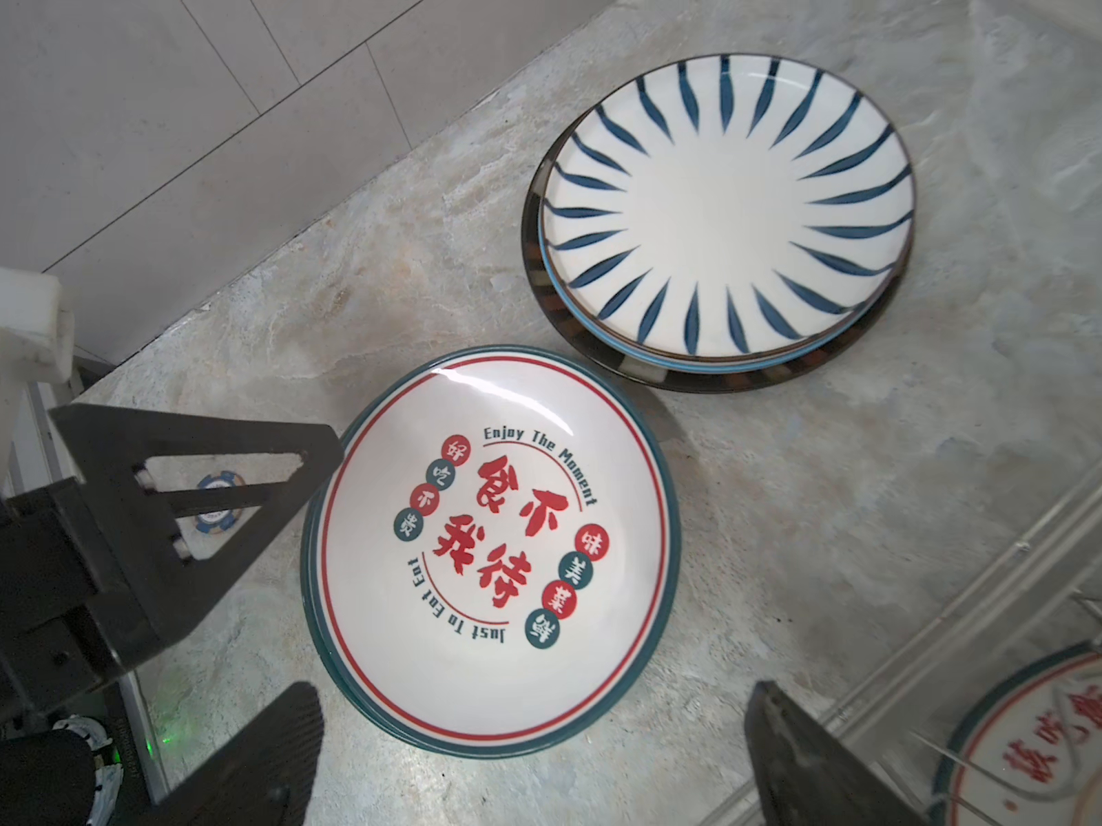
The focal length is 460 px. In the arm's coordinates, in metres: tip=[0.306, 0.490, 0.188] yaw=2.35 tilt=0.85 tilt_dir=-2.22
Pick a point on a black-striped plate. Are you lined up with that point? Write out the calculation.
Black-striped plate: pixel (721, 208)
Where the gripper would land, going straight down: (576, 662)
Error right in the picture ≈ 0.098 m
Error up in the picture ≈ 0.235 m
Picture right, in the arm's axes = (cos(yaw), sin(yaw)) = (cos(2.35), sin(2.35)) = (-0.703, 0.711)
Picture up, in the arm's axes = (-sin(yaw), cos(yaw)) = (-0.711, -0.703)
Move = error right * picture right + error up * picture up = 0.098 * (-0.703, 0.711) + 0.235 * (-0.711, -0.703) = (-0.236, -0.096) m
Goal = tip + move = (0.306, 0.490) + (-0.236, -0.096) = (0.070, 0.394) m
Length of the move = sqrt((-0.236)^2 + (-0.096)^2) = 0.255 m
Lined up (within 0.02 m)? 0.255 >= 0.02, so no
